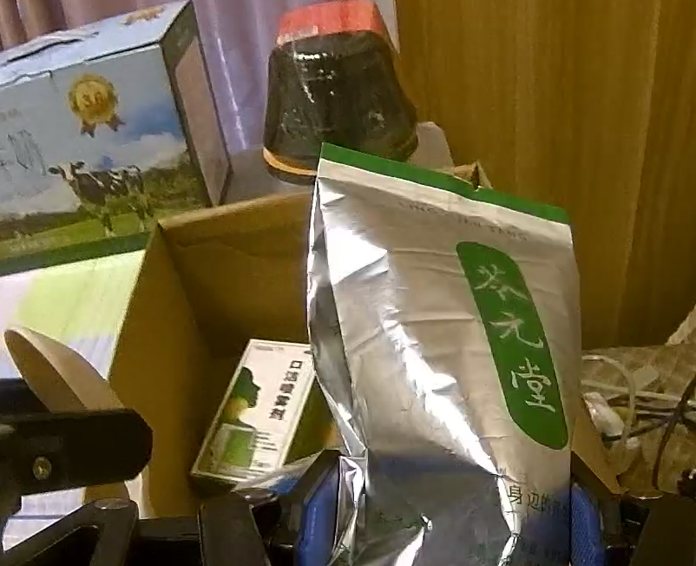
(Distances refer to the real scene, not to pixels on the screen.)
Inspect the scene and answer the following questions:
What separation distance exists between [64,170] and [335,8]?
0.927ft

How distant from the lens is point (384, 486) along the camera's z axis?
0.114 meters

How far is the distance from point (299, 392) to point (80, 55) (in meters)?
0.346

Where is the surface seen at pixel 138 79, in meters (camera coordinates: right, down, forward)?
(-0.177, -0.167, 0.502)

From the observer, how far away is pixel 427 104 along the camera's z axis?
712mm

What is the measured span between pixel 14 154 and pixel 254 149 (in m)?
0.280

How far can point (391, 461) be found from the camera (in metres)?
0.115

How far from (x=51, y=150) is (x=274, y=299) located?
0.273 m

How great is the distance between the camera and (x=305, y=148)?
499 mm

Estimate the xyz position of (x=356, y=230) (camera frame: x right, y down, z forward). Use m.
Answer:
(0.002, -0.012, 0.145)

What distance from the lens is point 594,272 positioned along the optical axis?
87.9 cm

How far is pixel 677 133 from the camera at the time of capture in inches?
29.15

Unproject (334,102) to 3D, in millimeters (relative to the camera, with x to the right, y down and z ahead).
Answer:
(-12, -136, 480)

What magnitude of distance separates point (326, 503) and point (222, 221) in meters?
0.313

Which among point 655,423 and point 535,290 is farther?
point 655,423

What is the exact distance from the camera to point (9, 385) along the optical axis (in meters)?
0.171

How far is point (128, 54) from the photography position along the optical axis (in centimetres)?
48.7

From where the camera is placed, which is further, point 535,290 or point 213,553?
point 535,290

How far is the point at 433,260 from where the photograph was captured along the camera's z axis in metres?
0.139

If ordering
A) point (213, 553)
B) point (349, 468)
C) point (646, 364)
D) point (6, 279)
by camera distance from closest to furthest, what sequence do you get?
point (213, 553)
point (349, 468)
point (6, 279)
point (646, 364)

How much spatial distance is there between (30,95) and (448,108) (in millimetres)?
447

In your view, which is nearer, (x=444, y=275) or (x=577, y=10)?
(x=444, y=275)

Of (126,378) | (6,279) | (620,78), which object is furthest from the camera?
(620,78)
